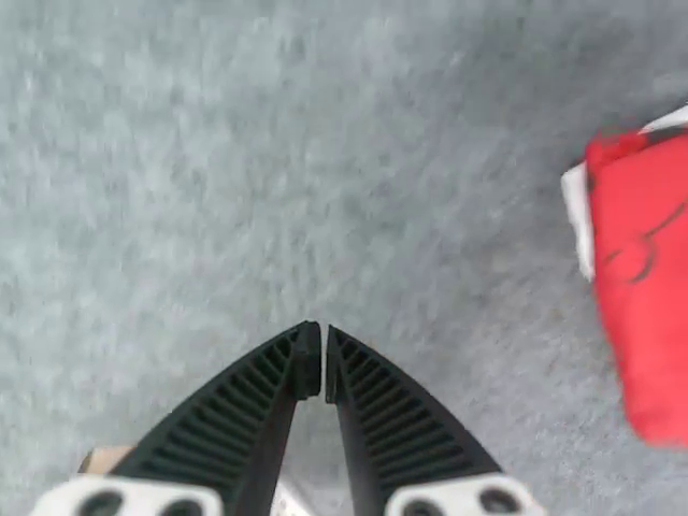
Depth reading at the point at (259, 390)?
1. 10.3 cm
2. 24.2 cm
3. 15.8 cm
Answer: 1
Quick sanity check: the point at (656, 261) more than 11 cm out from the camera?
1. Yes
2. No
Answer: 1
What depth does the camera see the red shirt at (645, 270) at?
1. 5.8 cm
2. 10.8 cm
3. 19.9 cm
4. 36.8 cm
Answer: 3
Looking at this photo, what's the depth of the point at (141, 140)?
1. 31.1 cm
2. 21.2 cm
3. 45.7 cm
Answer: 2
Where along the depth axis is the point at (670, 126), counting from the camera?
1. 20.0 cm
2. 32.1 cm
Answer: 1
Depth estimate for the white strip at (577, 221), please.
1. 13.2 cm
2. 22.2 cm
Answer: 2
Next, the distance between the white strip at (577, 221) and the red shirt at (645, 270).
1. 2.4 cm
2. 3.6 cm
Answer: 2
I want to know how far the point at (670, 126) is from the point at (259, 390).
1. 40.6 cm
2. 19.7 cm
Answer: 2
